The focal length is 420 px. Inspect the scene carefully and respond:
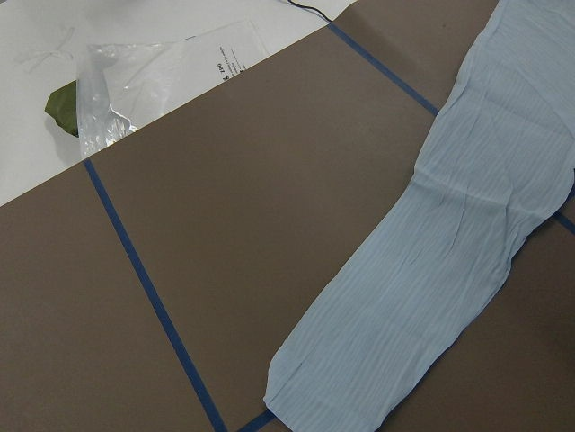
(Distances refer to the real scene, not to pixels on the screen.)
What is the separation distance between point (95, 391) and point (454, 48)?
0.601m

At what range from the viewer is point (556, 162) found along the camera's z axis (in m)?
0.469

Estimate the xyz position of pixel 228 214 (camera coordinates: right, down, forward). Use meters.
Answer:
(-0.070, -0.004, 0.490)

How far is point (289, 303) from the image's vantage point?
16.93 inches

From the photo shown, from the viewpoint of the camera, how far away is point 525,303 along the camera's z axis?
0.403 metres

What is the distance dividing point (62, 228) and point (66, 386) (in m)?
0.189

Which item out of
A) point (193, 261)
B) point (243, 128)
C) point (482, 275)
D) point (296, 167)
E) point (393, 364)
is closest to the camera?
point (393, 364)

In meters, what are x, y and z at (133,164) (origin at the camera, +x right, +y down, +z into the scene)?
(-0.201, -0.070, 0.544)

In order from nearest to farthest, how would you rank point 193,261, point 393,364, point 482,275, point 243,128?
1. point 393,364
2. point 482,275
3. point 193,261
4. point 243,128

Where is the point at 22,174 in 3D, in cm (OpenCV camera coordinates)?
(-43.8, -7.3, 68.8)

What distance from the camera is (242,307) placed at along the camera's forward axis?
434mm

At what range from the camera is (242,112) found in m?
0.565

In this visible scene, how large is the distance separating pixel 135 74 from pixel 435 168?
54.5 cm

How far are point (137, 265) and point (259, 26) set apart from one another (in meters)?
0.545

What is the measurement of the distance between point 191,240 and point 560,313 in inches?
15.08

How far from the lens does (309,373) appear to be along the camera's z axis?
0.394 meters

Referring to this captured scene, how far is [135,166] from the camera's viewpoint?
54.2cm

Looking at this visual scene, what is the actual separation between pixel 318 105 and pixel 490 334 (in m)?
0.339

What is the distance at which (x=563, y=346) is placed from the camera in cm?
38.0

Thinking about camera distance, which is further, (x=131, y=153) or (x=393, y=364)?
(x=131, y=153)

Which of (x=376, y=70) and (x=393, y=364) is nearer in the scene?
(x=393, y=364)

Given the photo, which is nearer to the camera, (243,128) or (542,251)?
(542,251)

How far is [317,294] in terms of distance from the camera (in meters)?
0.431
